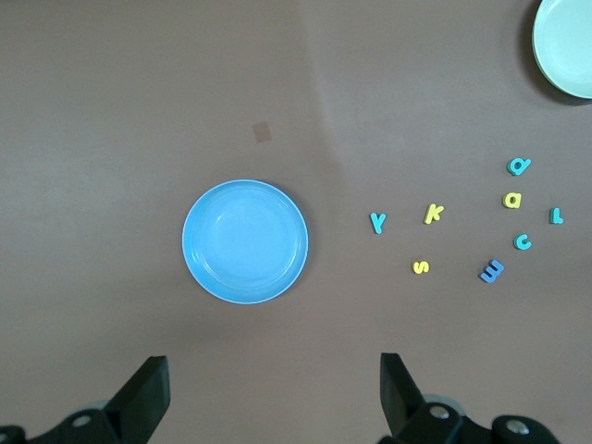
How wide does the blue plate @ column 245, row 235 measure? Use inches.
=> 7.7 in
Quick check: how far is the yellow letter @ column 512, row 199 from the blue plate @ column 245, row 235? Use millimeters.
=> 438 mm
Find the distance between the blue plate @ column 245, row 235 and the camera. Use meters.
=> 0.579 m
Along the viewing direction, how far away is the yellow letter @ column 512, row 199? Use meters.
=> 0.579 m
